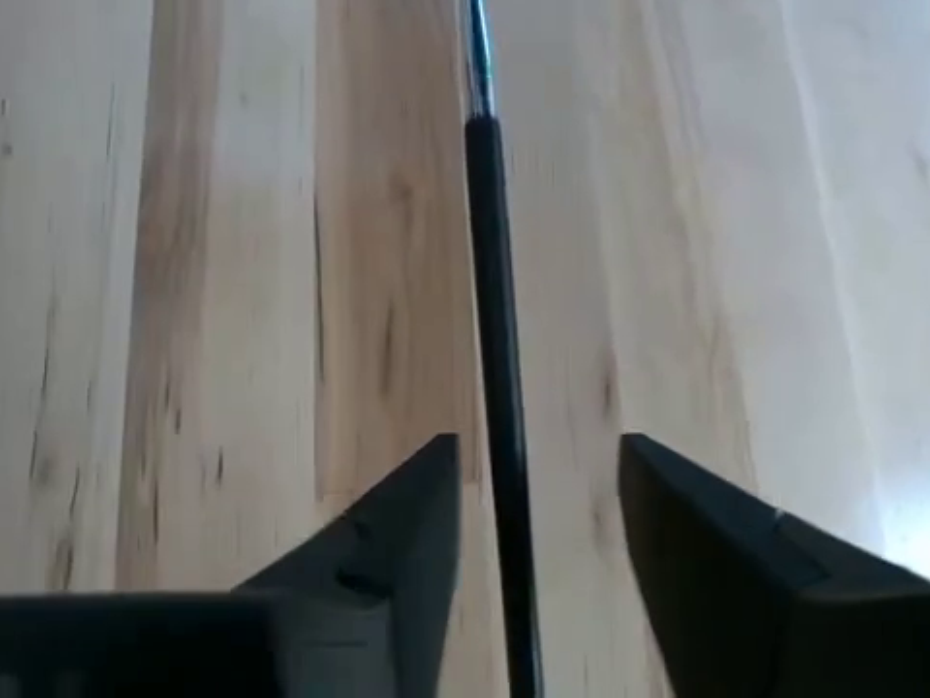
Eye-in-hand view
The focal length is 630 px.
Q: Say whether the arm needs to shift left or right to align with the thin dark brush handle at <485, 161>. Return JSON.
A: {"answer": "left"}
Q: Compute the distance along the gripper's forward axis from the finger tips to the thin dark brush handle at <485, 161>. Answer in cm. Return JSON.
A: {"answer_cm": 1.6}
